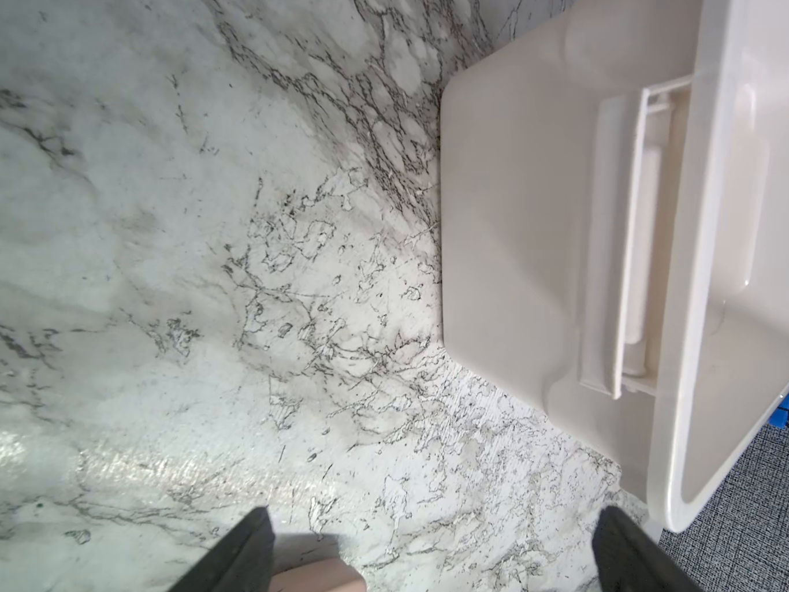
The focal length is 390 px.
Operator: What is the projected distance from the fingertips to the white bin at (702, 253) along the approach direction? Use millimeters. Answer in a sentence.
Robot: I'd say 59 millimetres.
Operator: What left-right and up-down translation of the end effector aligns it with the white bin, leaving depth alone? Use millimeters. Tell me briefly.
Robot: About 91 millimetres to the right and 46 millimetres up.
